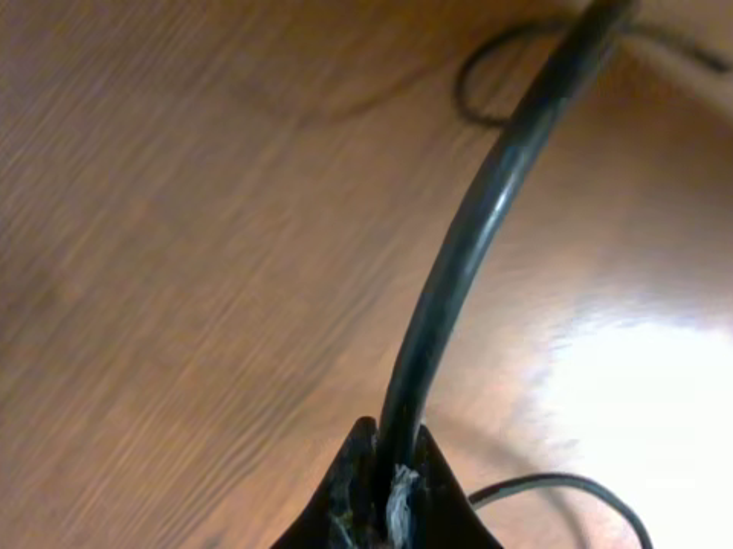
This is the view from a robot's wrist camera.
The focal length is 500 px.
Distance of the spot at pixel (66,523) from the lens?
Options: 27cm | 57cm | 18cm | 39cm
27cm
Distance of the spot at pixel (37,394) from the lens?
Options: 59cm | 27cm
27cm
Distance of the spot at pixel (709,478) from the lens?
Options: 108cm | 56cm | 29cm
29cm
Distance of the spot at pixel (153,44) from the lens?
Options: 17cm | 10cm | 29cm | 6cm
29cm
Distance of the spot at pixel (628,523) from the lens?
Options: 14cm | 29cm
29cm
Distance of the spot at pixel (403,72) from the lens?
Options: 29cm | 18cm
29cm
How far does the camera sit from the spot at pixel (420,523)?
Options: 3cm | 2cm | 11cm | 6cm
6cm
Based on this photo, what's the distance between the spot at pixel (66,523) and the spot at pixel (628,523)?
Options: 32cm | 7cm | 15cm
32cm
